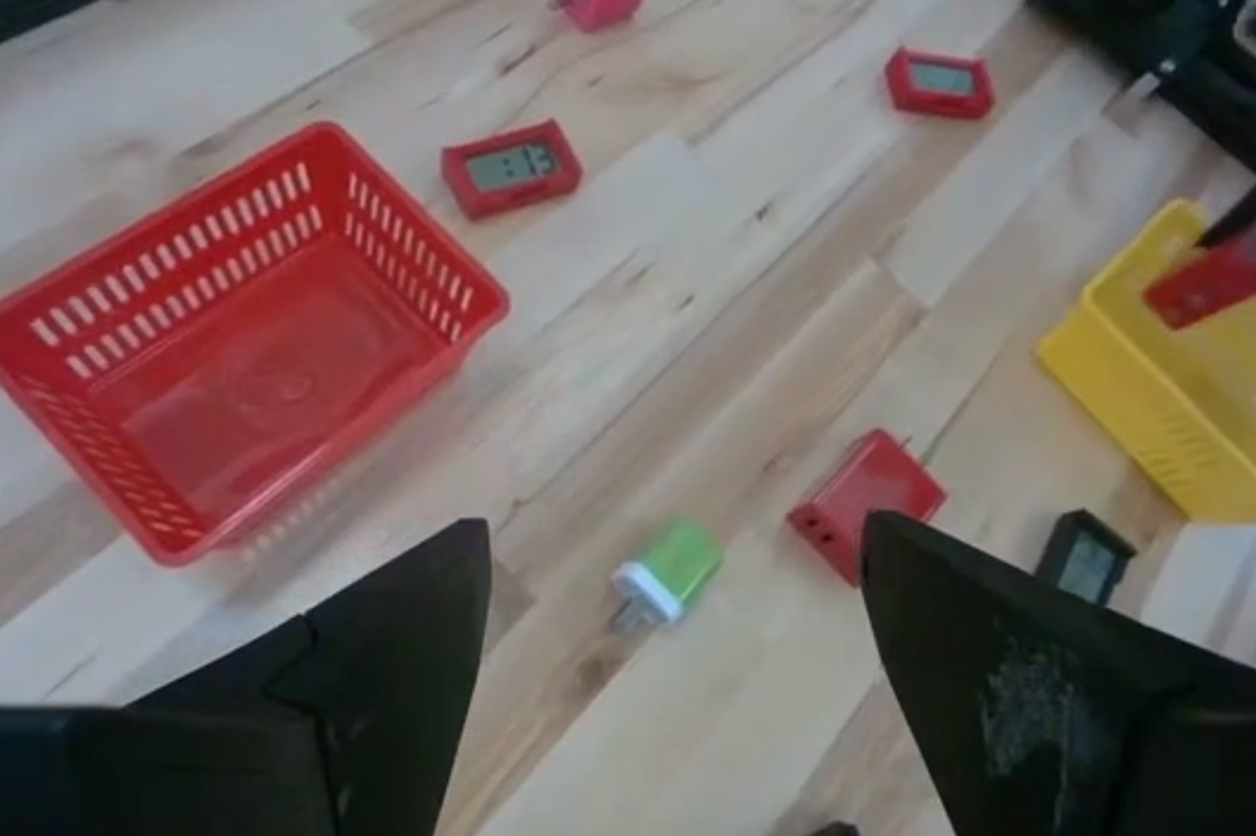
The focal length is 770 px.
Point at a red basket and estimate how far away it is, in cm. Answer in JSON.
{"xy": [226, 345], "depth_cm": 32.7}
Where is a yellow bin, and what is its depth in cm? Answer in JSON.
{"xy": [1231, 397], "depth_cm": 44.6}
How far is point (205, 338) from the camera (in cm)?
32.5
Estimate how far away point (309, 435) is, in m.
0.322
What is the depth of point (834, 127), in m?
0.459
